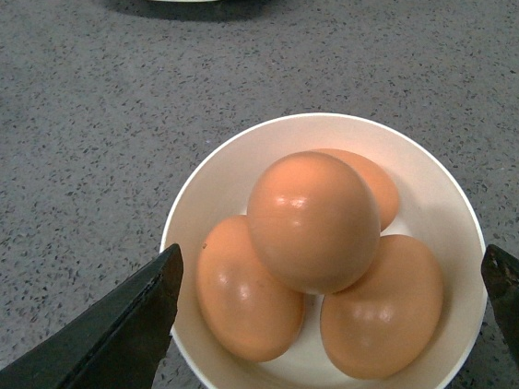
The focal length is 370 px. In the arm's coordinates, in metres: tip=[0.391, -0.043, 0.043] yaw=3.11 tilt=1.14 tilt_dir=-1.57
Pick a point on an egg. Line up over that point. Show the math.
Egg: at (378, 324)
Spot straight below the gripper: (324, 265)
Gap right in the image ≈ 0.017 m
Gap up in the image ≈ -0.010 m
Image right, in the arm's axes = (cos(yaw), sin(yaw)) = (cos(3.11), sin(3.11)) = (-1.000, 0.032)
Image up, in the arm's axes = (-sin(yaw), cos(yaw)) = (-0.032, -1.000)
Move = gap right · image right + gap up · image up = 0.017 · (-1.000, 0.032) + (-0.010) · (-0.032, -1.000) = (-0.017, 0.011) m
New position = tip + move = (0.391, -0.043) + (-0.017, 0.011) = (0.374, -0.032) m
Length of the move = √((-0.017)² + 0.011²) = 0.02025 m
Already lined up (within 0.02 m)? 0.02025 ≥ 0.02, so no
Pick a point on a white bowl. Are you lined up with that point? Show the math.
White bowl: at (437, 214)
Spot straight below the gripper: (324, 265)
Gap right in the image ≈ 0.045 m
Gap up in the image ≈ 0.030 m
Image right, in the arm's axes = (cos(yaw), sin(yaw)) = (cos(3.11), sin(3.11)) = (-1.000, 0.032)
Image up, in the arm's axes = (-sin(yaw), cos(yaw)) = (-0.032, -1.000)
Move = gap right · image right + gap up · image up = 0.045 · (-1.000, 0.032) + 0.030 · (-0.032, -1.000) = (-0.046, -0.029) m
New position = tip + move = (0.391, -0.043) + (-0.046, -0.029) = (0.345, -0.072) m
Length of the move = √((-0.046)² + (-0.029)²) = 0.054 m
Lined up (within 0.02 m)? 0.054 ≥ 0.02, so no
